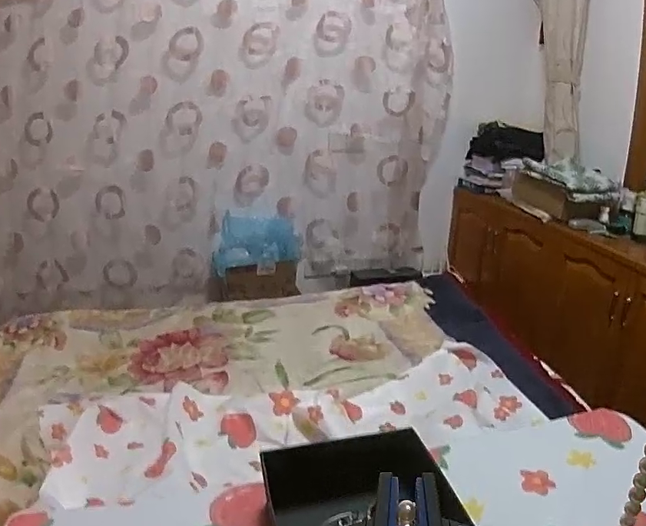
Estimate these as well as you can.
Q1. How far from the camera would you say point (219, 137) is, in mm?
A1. 2004

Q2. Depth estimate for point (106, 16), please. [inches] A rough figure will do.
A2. 66

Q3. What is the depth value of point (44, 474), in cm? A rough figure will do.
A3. 71

